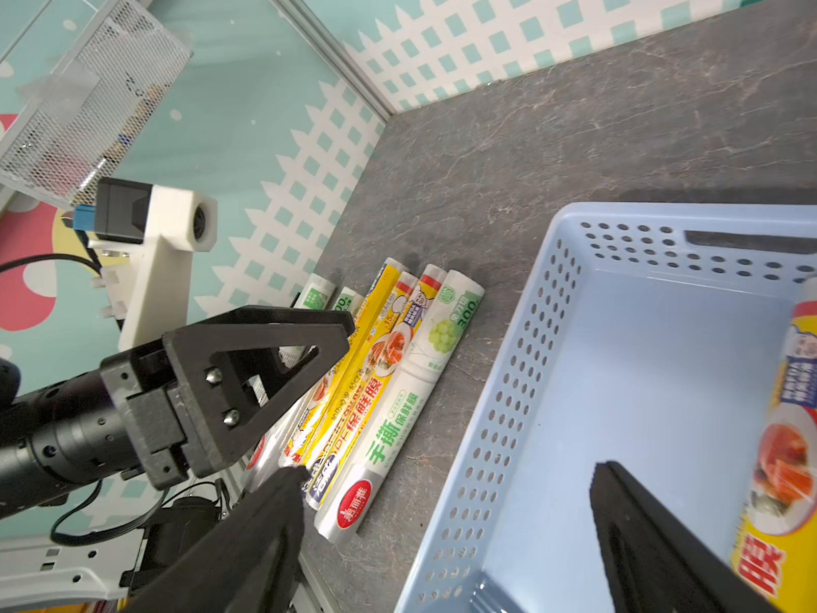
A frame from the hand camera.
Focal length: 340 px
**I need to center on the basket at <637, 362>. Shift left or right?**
My answer: right.

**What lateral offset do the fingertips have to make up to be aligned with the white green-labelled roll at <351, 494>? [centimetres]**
Probably 10.1 cm left.

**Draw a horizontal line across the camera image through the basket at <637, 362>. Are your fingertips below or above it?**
In the camera image, the fingertips are below the basket at <637, 362>.

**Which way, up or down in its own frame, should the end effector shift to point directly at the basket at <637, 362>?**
You'd move down.

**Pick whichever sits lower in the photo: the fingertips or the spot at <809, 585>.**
In the photo, the spot at <809, 585> appears lower than the fingertips.

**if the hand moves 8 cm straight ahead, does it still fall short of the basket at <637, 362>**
yes

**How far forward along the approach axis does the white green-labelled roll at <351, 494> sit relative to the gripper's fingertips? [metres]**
0.178 m from the fingertips.

